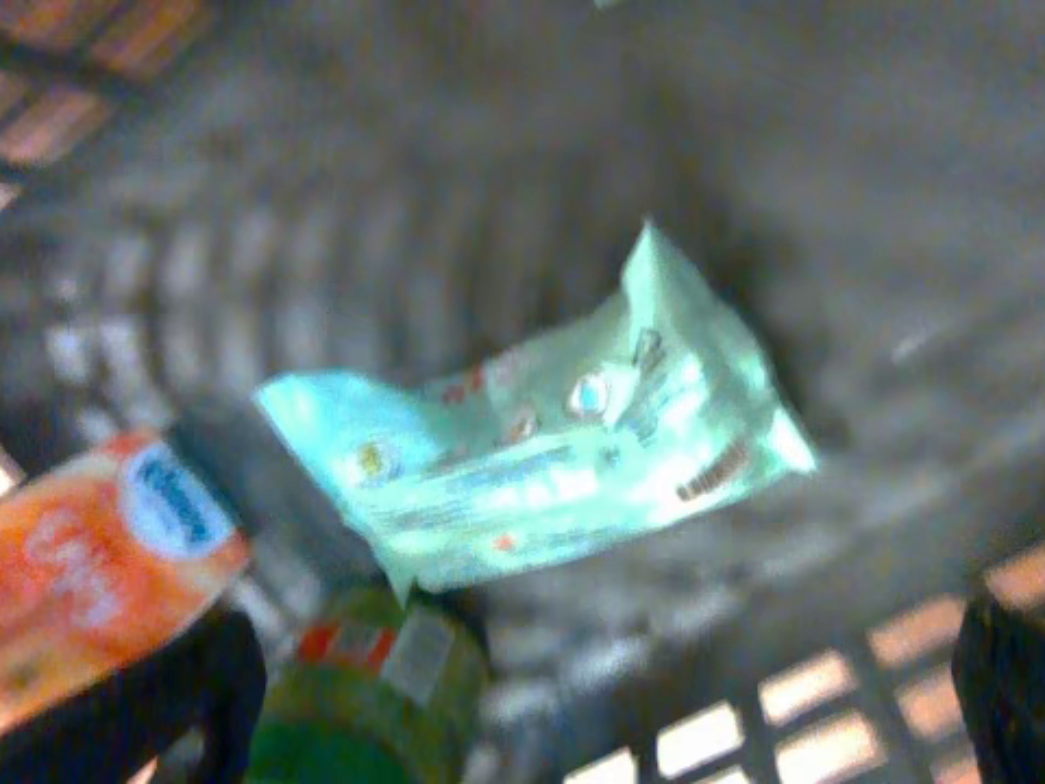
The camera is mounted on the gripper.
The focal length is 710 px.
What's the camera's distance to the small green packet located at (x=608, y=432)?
17.5 centimetres
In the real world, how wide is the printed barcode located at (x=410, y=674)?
1.5 centimetres
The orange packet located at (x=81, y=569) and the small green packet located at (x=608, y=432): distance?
13.8 centimetres
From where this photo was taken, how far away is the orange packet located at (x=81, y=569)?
17.7 centimetres
